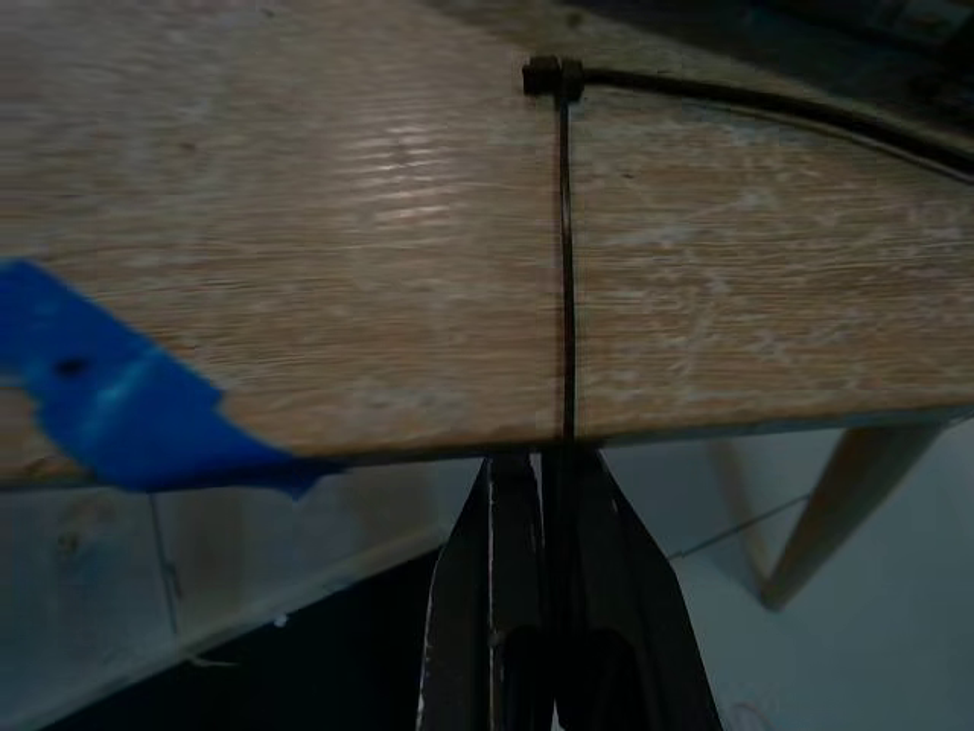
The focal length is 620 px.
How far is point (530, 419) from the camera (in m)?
0.088
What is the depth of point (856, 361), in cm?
10.1
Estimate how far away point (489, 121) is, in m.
0.127
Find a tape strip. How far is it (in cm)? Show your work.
Pixel: (124, 407)
Opposite edges: (99, 477), (176, 360)
Apparent span = √((176 − 99)² + (477 − 360)²) = 140 px
Physical span ≈ 2.1 cm
Depth = focal length × physical span ÷ apparent span = 620 × 2.1 ÷ 140 = 9.3 cm
